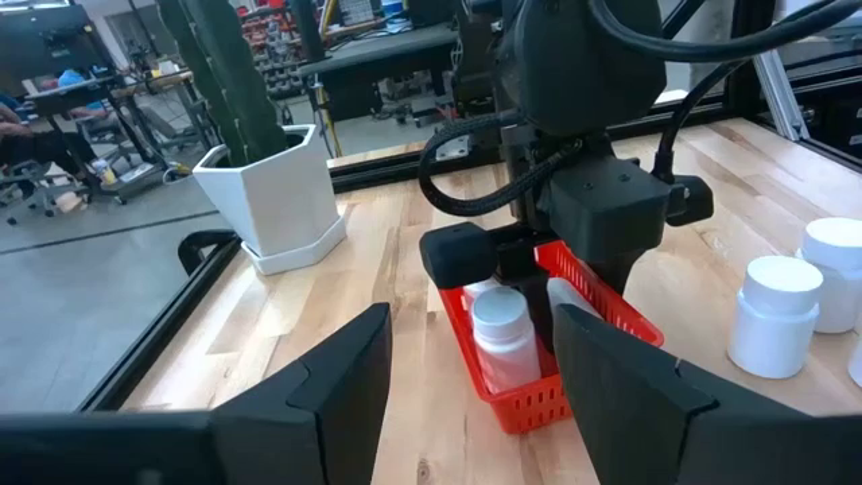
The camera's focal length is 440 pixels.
In the direction the gripper is pointing, how far off is the red basket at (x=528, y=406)? Reply in plain English.
Answer: The forward distance from the fingertips along the gripper's pointing direction to the red basket is 11.8 cm.
From the wrist cam's point of view, where is the red basket relative to the gripper's aim, horizontally and vertically? Reply in plain English.
Answer: The sideways and vertical offset from the gripper's axis to the red basket is 4.6 cm to the right and 12.6 cm down.
What depth would a depth sensor at the camera report for the bottle at (x=504, y=332)? Reply in plain English.
Answer: As far as I can tell, the bottle at (x=504, y=332) is 25.5 cm from the camera.
